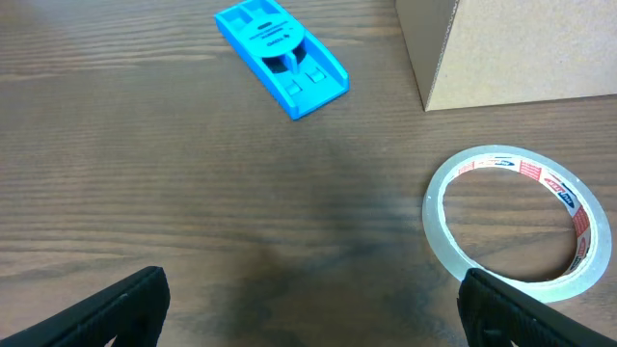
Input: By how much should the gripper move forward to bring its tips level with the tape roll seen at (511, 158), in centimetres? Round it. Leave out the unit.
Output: 11
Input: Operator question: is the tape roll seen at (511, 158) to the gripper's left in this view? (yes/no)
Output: no
